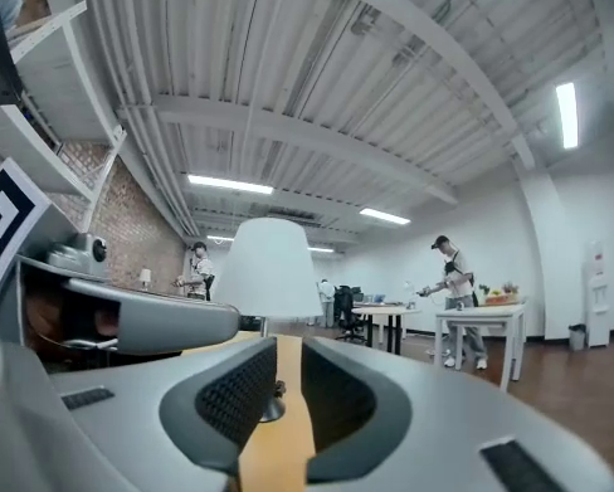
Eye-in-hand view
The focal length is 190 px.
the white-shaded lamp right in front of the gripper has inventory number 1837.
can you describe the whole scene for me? a gripper with dark textured fingers is in front of a lamp with a white shade, seen through a wide fisheye lens. behind it is a large room with a white ribbed ceiling, bright strip lights and a brick wall on the left. a few people are standing around the room near white tables.
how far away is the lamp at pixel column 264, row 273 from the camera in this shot Roughly 0.29 m
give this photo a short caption a gripper reaches toward a white-shaded lamp in a big open workspace.
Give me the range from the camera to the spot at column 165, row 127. Roughly 1.77 m
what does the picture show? it shows a close-up of a gripper by a white lamp, with people and tables in a bright industrial-style room behind it.
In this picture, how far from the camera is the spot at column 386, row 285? Roughly 4.53 m
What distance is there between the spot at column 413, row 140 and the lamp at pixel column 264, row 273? Roughly 2.76 m
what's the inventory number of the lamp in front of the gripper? it's 1837
